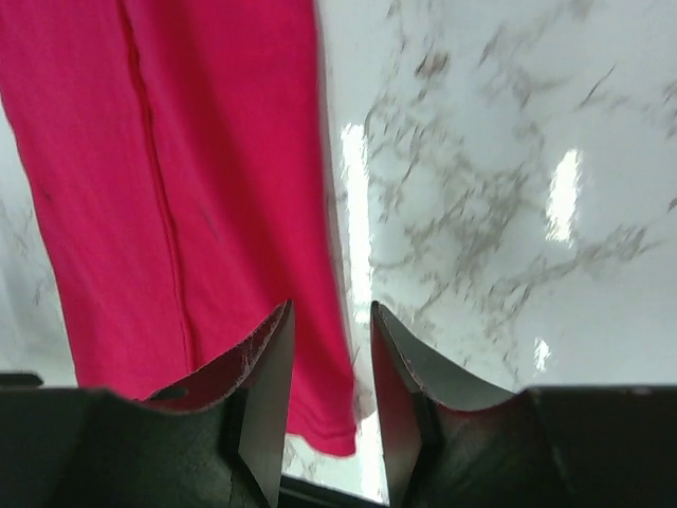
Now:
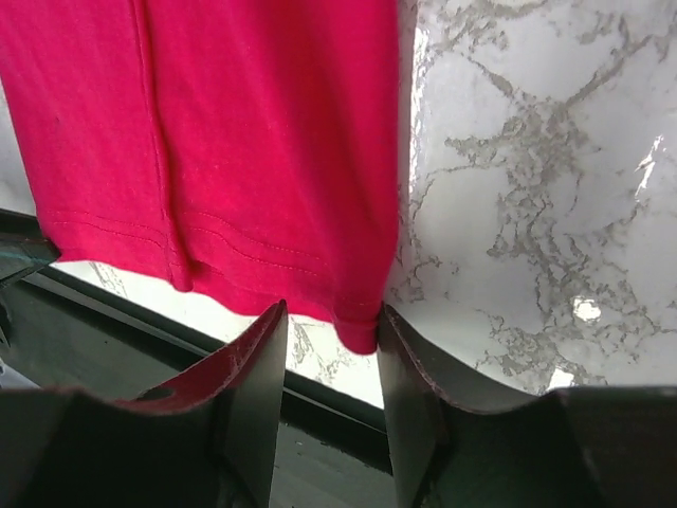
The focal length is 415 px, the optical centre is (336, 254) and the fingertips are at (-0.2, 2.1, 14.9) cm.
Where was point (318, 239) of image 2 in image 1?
[298, 385]
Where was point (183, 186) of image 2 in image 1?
[202, 351]
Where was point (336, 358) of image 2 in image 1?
[315, 459]
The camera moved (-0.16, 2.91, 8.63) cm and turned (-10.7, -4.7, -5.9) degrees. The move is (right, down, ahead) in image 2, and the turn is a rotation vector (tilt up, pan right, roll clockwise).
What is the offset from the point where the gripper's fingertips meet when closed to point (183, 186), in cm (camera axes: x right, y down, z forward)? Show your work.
Same point in image 1: (202, 351)
Lens distortion: small
Corrected for the turn = (202, 351) rotated by (10.7, 4.7, 5.9) degrees = (236, 259)
Parallax in y = 259 - 186 = 73 px
Pixels from centre = 259 - 254 = 5 px
Depth = (focal length * move down - pixels from centre * move ahead) / parallax = (415 * 2.91 - 5 * 8.63) / 73 = (1207.65 - 43.15) / 73 = 1164.5 / 73 = 16.0 cm
Right of the camera = (x - centre x) * depth / focal length = (183 - 336) * 16.0 / 415 = -5.9 cm
Down from the camera = (y - centre y) * depth / focal length = (186 - 254) * 16.0 / 415 = -2.6 cm
Offset = (right, down, depth) - fingertips = (-5.9, -2.6, 16.0) - (-0.2, 2.1, 14.9) = (-5.7, -4.7, 1.1) cm
Would the fingertips close on that exact spot? no
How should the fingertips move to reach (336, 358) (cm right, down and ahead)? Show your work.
Same point in image 1: (315, 459)
Lens distortion: small, but the point shifts too little to triangulate reliably
Depth by eye ≈ 17.4 cm
Right of the camera = (x - centre x) * depth / focal length = (336 - 336) * 17.4 / 415 = 0.0 cm
Down from the camera = (y - centre y) * depth / focal length = (358 - 254) * 17.4 / 415 = 4.4 cm
Offset = (right, down, depth) - fingertips = (0.0, 4.4, 17.4) - (-0.2, 2.1, 14.9) = (0.2, 2.3, 2.5) cm
Would the fingertips close on that exact spot? no
